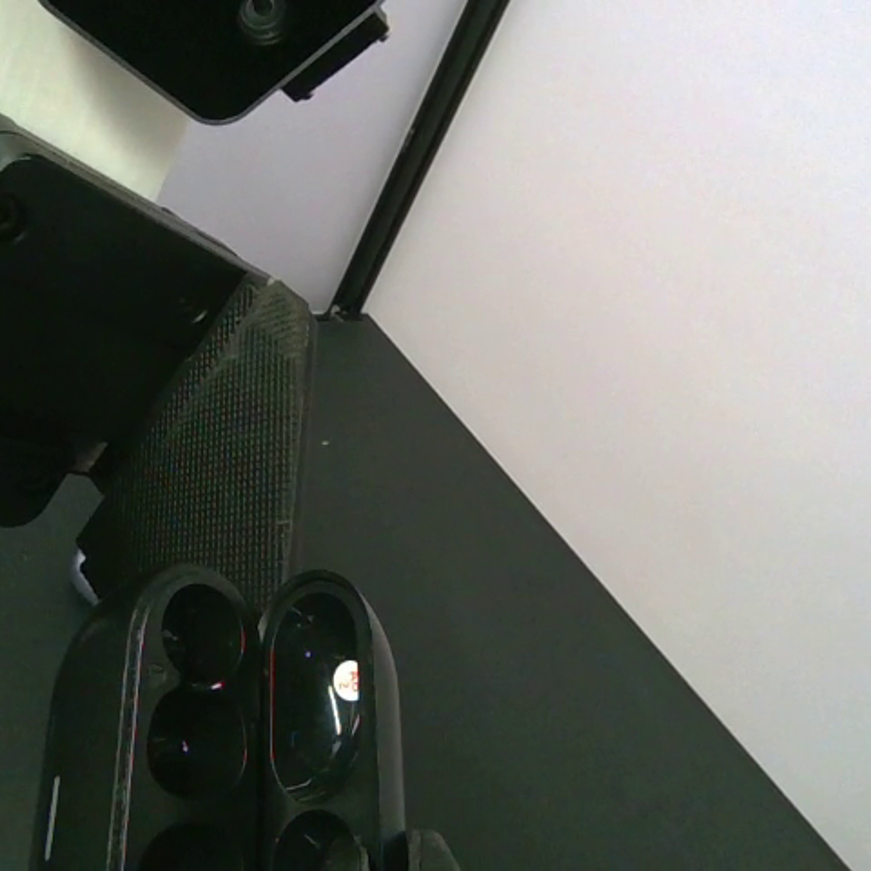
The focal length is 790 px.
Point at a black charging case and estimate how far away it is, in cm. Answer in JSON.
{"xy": [244, 726], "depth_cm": 10.5}
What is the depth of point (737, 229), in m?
0.650
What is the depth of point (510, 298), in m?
0.832
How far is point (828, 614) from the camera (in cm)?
62.9
